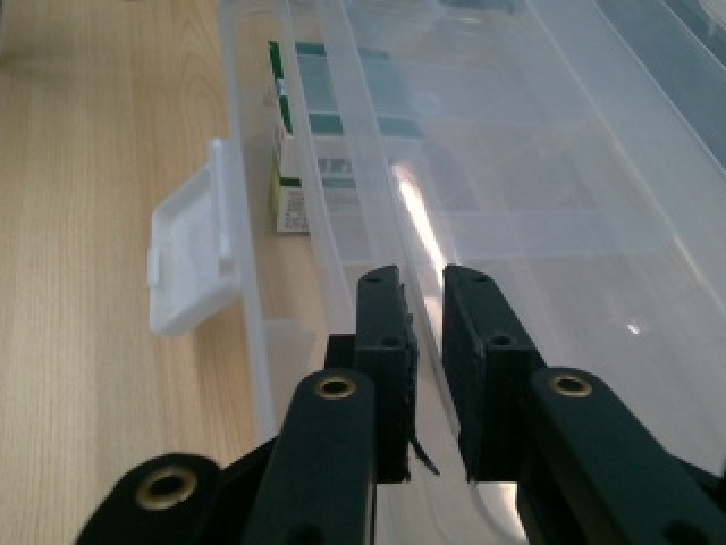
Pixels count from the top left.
> Depth to point 300,468, please. Answer in a sentence.
Point 300,468 lies at roughly 0.057 meters from the camera.
> Point 175,219 vs point 300,493, which is nearer the lens? Answer in a sentence.
Weighing point 175,219 against point 300,493 for camera distance, the nearer is point 300,493.
> If I'm looking through this camera, how far away is the latch at 189,244? Answer in a sentence.
The scene depth at the latch at 189,244 is 0.212 meters.
> Say how far the latch at 189,244 is from point 12,387. Answer in a sentence.
Point 12,387 lies at a distance from the latch at 189,244 of about 0.107 meters.
> What's the depth of point 125,244 in this frame? Answer in a sentence.
Measured from the camera, point 125,244 is 0.282 meters away.
